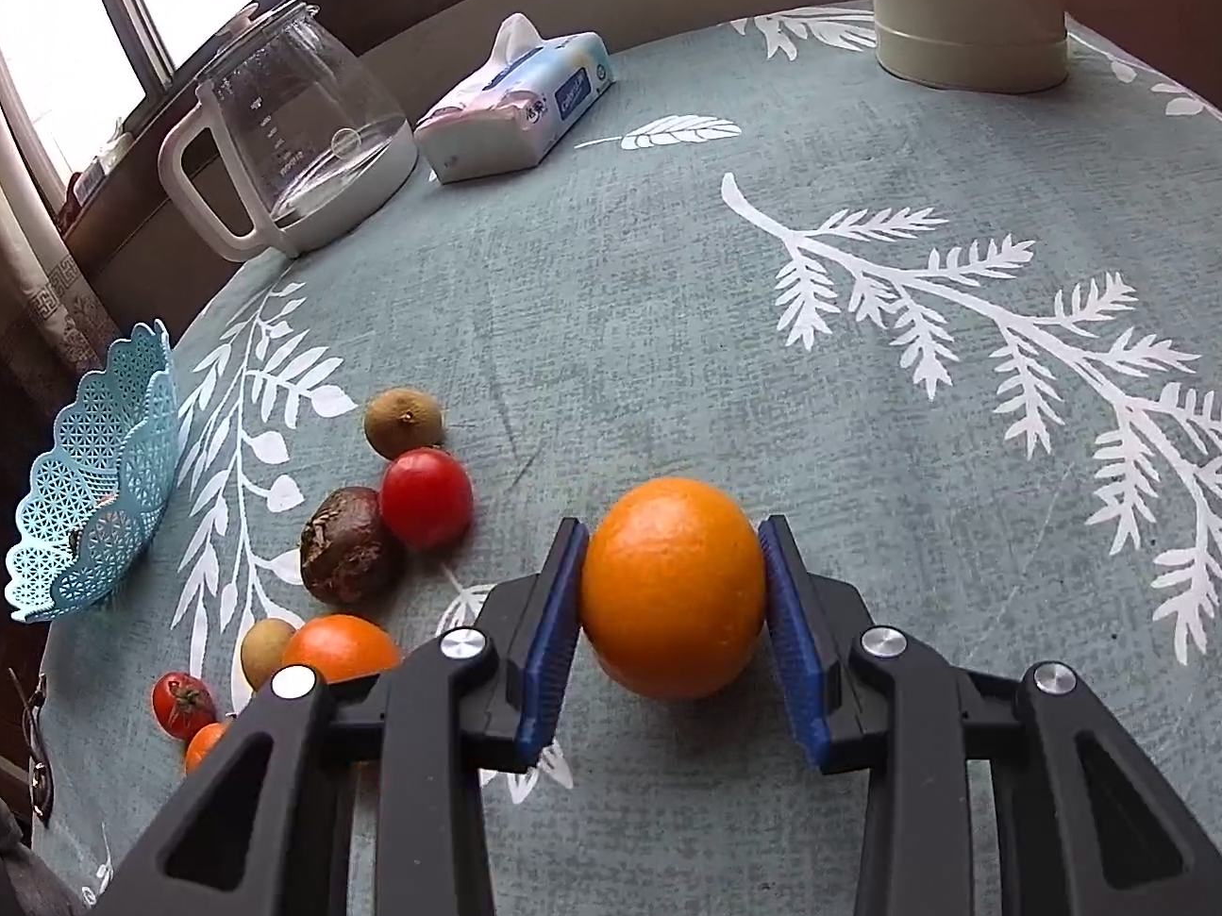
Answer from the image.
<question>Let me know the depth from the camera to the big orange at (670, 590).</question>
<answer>9.7cm or so.</answer>
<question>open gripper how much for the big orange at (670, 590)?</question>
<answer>Close to 3.4cm.</answer>
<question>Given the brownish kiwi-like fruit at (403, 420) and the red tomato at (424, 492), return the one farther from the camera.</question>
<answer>I'd go with the brownish kiwi-like fruit.</answer>
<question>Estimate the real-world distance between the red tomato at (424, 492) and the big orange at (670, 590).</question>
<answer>~9.4cm</answer>
